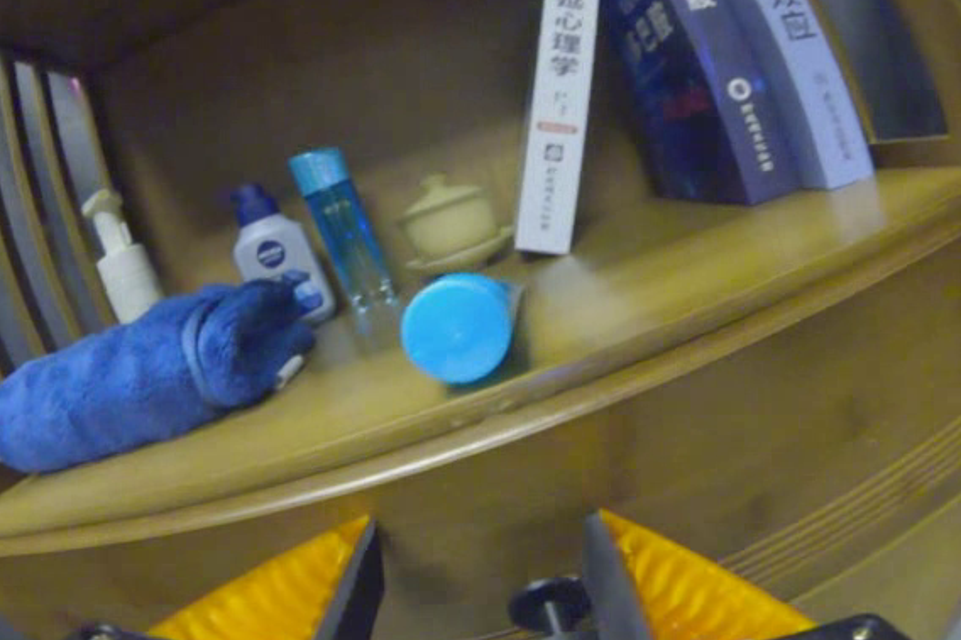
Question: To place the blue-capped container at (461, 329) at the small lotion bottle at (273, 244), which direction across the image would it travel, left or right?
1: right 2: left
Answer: 2: left

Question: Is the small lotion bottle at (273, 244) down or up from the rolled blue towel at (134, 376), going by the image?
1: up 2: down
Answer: 1: up

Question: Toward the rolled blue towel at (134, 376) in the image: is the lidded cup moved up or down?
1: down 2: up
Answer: 1: down

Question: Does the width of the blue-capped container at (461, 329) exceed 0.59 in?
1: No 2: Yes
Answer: 2: Yes

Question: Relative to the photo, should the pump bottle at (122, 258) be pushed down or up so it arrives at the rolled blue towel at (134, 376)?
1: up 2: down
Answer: 2: down

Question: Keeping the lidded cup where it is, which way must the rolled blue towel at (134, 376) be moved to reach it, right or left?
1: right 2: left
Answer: 1: right

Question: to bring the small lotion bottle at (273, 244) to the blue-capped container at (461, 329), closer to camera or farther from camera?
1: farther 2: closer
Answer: 2: closer

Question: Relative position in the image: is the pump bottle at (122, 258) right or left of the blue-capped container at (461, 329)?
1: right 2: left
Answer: 2: left

